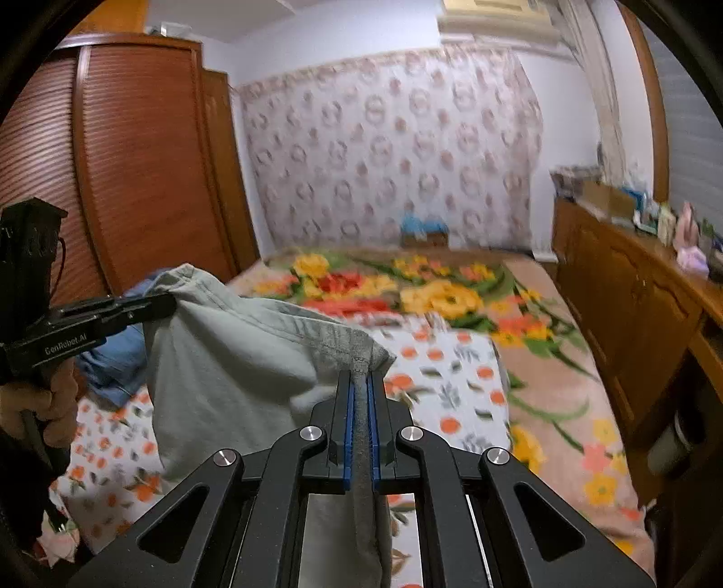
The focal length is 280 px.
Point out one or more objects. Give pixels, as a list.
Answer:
- pants (235, 362)
- wooden wardrobe (136, 158)

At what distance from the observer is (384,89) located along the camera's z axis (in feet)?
4.82

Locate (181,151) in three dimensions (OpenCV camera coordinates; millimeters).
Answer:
(-770, -693, 895)

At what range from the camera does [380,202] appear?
6.287 feet

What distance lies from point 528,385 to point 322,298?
2.559ft

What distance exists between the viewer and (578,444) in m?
0.42

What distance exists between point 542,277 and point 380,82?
1.60 meters

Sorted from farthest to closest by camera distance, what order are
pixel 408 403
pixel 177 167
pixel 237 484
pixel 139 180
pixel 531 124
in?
pixel 531 124 → pixel 177 167 → pixel 139 180 → pixel 408 403 → pixel 237 484

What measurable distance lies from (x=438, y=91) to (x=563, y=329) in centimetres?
165.6

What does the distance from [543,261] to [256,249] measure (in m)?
2.16

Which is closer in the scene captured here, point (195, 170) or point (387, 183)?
point (195, 170)

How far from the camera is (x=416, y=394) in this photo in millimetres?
334

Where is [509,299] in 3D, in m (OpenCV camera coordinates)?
(0.550, -0.043, 0.932)

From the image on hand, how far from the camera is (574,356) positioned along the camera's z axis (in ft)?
2.13

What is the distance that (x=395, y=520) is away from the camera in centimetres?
20.4

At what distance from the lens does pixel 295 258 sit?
4.679ft

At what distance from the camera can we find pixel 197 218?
1.07 metres

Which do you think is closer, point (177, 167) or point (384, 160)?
point (177, 167)
